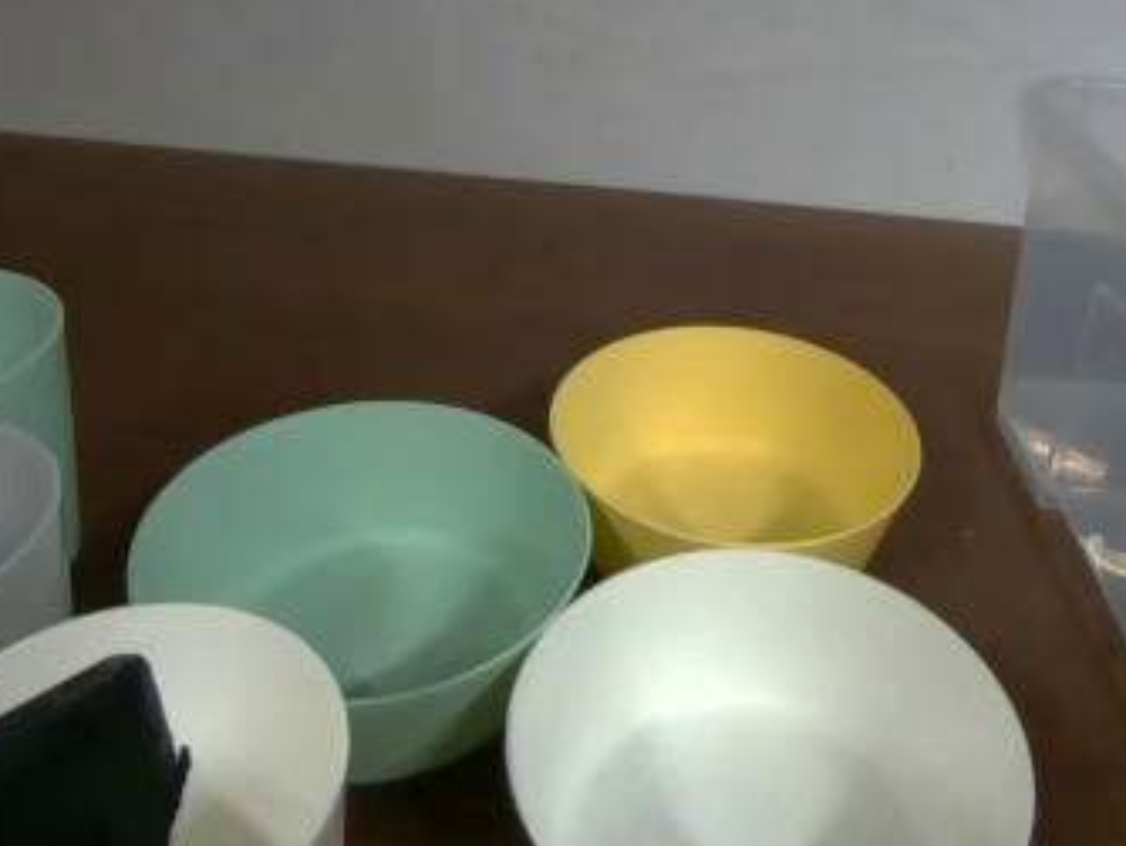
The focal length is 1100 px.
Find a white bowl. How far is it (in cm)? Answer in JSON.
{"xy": [777, 770], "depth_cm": 28.7}
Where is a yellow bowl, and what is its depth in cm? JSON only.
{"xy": [739, 443], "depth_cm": 40.9}
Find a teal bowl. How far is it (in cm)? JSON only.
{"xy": [379, 524], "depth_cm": 34.8}
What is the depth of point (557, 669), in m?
0.261
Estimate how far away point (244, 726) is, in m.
0.213
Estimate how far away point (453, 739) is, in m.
0.263
